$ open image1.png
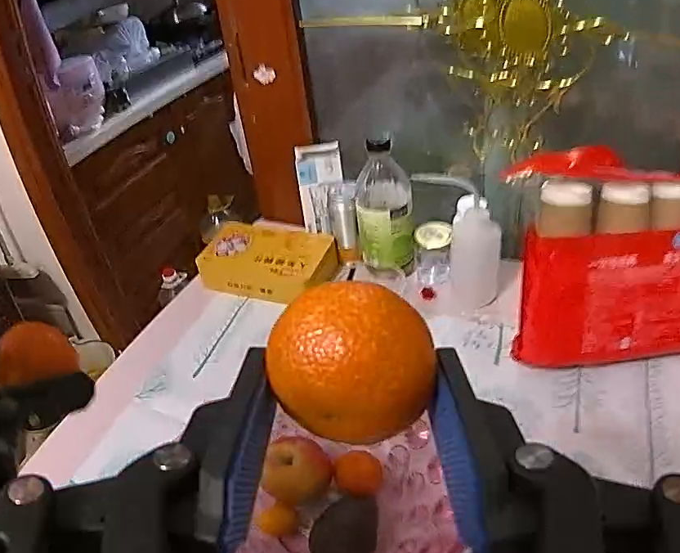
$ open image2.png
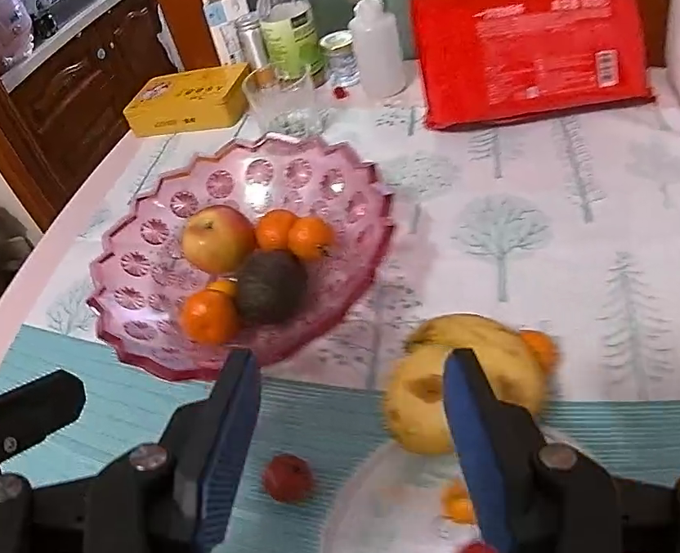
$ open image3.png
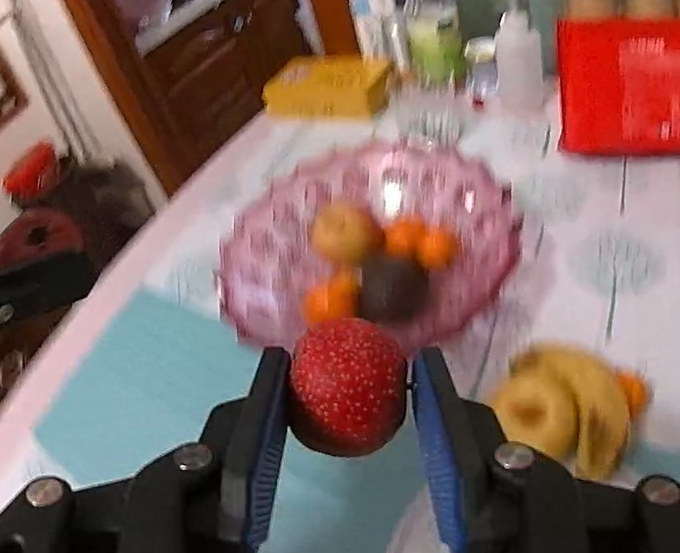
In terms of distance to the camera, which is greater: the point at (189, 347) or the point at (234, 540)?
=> The point at (189, 347).
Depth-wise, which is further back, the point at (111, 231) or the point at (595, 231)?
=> The point at (111, 231).
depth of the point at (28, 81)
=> Approximately 51.1 in.
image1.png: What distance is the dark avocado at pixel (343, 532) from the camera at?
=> Approximately 14.5 in.
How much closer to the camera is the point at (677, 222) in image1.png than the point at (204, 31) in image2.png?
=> 11.8 in.
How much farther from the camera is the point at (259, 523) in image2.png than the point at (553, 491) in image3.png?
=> 9.8 in.
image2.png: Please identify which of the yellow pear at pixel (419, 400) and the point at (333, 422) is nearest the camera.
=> The yellow pear at pixel (419, 400).
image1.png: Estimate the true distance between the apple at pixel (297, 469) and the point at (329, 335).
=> Approximately 14.0 in.
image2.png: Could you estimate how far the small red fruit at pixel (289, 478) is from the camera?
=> Approximately 12.3 in.
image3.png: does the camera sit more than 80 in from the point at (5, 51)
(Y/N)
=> N.
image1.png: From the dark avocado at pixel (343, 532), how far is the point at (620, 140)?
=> Approximately 21.6 in.
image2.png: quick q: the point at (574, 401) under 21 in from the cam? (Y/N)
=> Y.
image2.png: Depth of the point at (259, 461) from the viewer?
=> Approximately 13.8 in.
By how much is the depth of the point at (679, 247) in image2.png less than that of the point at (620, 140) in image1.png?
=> 6.5 in.
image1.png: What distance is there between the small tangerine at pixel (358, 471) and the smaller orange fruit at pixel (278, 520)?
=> Approximately 3.4 in.
